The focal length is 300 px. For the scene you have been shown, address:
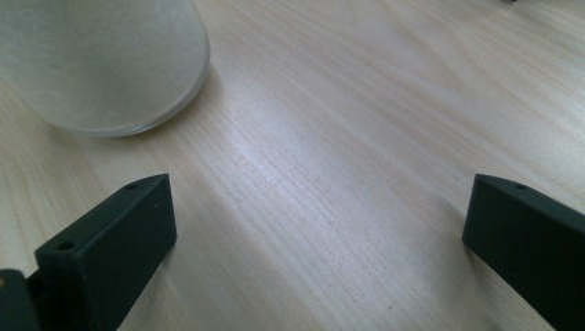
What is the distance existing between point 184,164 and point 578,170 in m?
0.186

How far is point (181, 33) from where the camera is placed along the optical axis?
0.130 meters

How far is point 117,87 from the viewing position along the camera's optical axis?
12.1 cm

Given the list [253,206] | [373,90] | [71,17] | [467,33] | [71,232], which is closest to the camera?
[71,232]

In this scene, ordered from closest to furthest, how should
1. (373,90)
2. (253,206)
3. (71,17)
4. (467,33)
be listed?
1. (71,17)
2. (253,206)
3. (373,90)
4. (467,33)

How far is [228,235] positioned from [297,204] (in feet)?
0.104

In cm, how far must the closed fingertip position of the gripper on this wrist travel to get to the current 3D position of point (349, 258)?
3.5

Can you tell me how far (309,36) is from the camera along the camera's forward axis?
183 millimetres

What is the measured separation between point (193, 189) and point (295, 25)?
12.1cm

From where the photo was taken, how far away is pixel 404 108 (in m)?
0.157

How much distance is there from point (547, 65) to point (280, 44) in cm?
15.6

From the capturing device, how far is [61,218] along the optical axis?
0.417ft

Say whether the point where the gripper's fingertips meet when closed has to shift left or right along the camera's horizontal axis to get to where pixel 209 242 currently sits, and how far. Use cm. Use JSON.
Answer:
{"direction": "left", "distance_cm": 4.3}

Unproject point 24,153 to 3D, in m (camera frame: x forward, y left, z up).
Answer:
(0.142, 0.128, 0.005)

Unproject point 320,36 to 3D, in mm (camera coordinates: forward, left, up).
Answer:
(183, -18, 79)

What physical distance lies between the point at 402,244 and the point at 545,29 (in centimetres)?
17.8

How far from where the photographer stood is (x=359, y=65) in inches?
6.77

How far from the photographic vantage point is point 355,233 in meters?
0.125

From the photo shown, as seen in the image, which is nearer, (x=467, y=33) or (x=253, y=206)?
(x=253, y=206)

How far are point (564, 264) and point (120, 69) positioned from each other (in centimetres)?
14.9

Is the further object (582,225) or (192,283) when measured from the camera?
(192,283)

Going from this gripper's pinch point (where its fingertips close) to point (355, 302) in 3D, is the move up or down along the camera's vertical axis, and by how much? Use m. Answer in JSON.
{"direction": "down", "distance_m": 0.045}

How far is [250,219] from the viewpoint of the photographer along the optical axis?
0.128 meters

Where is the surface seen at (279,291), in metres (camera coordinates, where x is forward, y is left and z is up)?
(0.114, 0.005, -0.048)

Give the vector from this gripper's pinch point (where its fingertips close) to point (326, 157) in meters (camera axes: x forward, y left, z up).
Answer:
(0.030, -0.007, 0.010)

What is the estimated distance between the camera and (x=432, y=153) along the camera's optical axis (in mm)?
144
